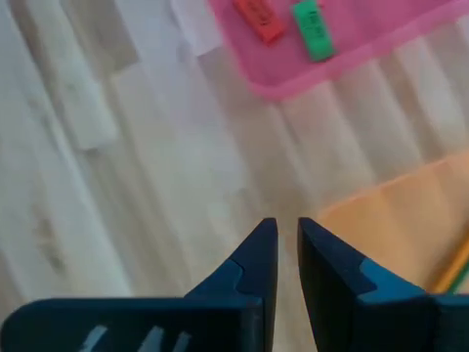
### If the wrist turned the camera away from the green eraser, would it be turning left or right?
left

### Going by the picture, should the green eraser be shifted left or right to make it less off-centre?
left

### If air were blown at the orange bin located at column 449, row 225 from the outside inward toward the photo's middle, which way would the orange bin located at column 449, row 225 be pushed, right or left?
left

